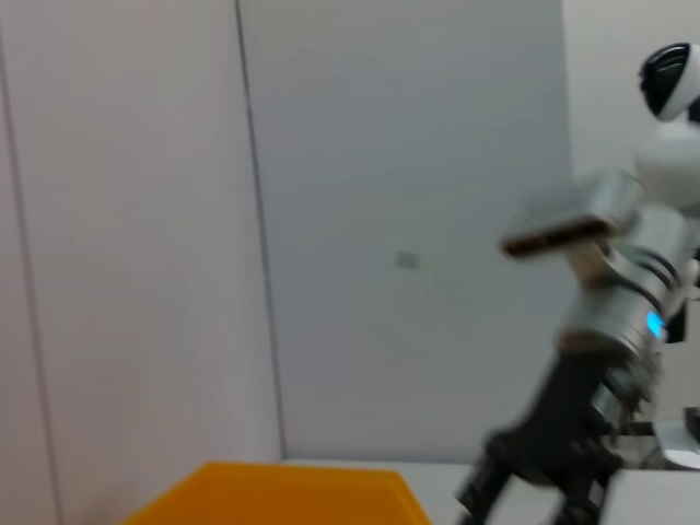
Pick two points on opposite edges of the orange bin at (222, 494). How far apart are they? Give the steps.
True span ~ 19.6 cm
Edge pixels: (165, 494), (411, 494)
Span in pixels = 411 - 165 = 246 px
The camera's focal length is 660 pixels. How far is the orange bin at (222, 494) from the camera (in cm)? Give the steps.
Distance = focal length * true span / span in pixels = 660 * 19.6 / 246 = 52.6 cm
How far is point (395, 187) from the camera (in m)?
0.835
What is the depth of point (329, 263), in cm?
87.3
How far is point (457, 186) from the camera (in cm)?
81.1
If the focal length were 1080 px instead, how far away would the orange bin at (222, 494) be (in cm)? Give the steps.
Distance = focal length * true span / span in pixels = 1080 * 19.6 / 246 = 86.0 cm
